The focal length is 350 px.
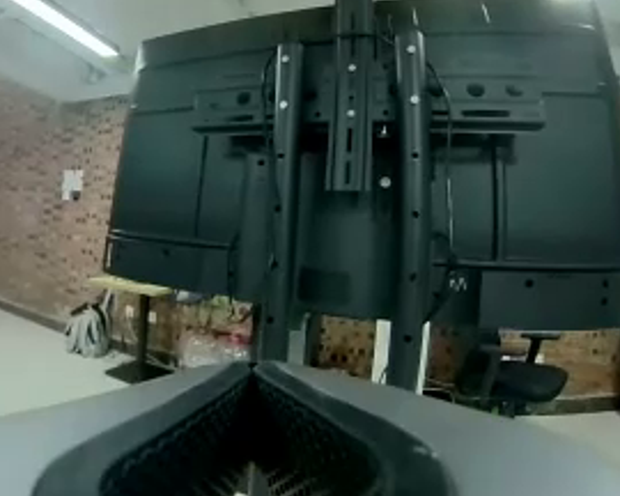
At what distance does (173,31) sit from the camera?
7.727ft

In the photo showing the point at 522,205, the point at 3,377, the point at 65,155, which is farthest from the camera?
the point at 65,155

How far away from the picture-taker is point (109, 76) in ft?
9.31

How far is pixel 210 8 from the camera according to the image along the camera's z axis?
2.05 meters

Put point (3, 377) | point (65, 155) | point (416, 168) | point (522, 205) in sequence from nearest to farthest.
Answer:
point (416, 168), point (522, 205), point (3, 377), point (65, 155)

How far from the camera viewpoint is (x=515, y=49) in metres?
0.59

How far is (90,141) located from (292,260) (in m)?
3.31

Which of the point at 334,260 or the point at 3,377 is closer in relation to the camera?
the point at 334,260

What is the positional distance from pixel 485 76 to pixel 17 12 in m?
3.42

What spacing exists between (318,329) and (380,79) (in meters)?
1.97

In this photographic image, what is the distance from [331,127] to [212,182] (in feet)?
0.99

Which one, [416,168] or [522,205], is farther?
[522,205]

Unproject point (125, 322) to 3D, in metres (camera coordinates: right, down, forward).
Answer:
(-1.586, 0.696, 2.763)

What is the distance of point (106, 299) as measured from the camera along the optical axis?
275.8 centimetres

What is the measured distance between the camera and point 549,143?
1.912ft

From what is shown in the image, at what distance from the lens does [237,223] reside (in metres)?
0.71

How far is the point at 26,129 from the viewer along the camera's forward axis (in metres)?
3.06

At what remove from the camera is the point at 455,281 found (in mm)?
609

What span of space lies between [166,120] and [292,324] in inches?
22.80

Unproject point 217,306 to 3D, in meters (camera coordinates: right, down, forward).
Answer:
(-0.595, 0.391, 2.205)

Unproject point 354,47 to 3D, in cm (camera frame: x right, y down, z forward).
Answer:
(9.2, -36.3, 57.3)

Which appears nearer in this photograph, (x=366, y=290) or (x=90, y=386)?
(x=366, y=290)

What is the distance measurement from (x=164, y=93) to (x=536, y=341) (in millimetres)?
2376
